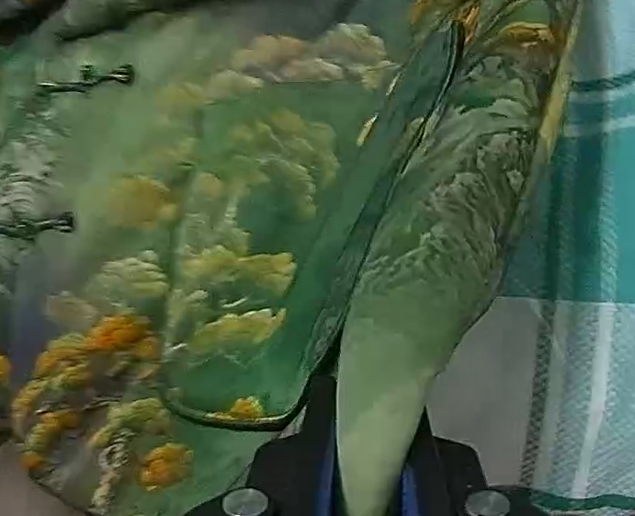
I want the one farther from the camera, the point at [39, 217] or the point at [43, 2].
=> the point at [43, 2]
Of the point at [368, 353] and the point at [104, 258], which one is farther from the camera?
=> Looks like the point at [104, 258].
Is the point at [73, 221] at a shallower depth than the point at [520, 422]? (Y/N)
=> N
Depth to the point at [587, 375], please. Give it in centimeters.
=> I'd estimate 17 centimetres.
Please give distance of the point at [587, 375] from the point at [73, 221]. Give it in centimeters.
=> About 24 centimetres apart.
